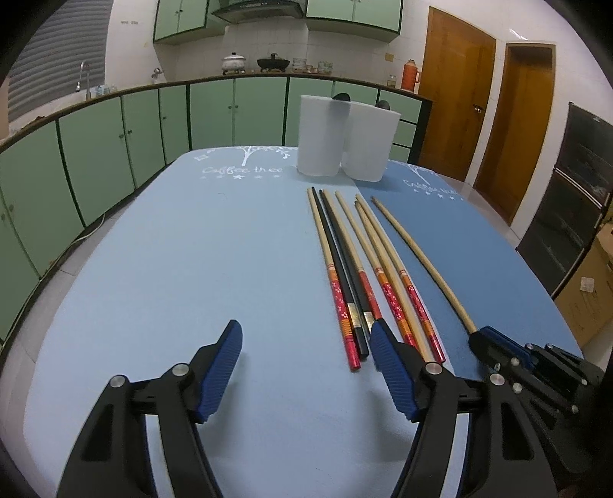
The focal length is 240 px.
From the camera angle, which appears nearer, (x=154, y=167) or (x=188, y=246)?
(x=188, y=246)

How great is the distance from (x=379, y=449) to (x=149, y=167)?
1953 mm

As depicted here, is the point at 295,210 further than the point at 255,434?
Yes

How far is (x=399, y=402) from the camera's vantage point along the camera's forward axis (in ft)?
0.234

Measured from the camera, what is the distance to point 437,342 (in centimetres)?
14.1

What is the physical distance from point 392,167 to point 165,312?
463 millimetres

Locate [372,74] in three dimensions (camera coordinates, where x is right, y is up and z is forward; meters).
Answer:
(0.658, 1.860, 1.734)

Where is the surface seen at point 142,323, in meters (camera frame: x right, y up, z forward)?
(-0.117, -0.045, 0.133)

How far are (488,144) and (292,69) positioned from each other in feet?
7.359

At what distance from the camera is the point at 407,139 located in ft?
5.552

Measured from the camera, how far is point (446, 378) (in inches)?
2.54

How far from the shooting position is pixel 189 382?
67 millimetres

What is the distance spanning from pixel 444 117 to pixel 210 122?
2.424m

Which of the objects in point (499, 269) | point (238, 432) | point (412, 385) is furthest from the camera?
point (499, 269)

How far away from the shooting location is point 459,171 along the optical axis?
2258 millimetres

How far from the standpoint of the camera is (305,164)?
337 millimetres

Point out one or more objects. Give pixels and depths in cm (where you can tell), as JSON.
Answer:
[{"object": "table", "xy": [172, 268], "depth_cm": 17.6}, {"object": "cardboard box", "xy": [590, 291]}]

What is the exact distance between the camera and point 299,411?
108 mm
